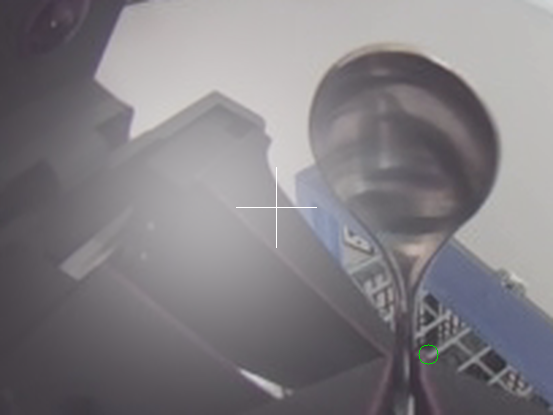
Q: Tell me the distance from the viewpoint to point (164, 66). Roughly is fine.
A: Around 77 cm.
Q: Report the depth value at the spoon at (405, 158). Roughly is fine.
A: Around 11 cm.
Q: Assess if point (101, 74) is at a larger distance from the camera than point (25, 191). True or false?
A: True.
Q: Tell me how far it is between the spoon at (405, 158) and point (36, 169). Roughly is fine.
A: Around 7 cm.
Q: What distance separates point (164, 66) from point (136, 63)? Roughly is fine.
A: Around 5 cm.
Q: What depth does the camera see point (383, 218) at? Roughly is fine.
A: Around 11 cm.
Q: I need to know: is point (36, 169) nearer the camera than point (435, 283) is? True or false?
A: True.
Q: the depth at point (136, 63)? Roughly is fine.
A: Around 78 cm.
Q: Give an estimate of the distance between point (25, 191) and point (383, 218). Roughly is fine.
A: Around 7 cm.
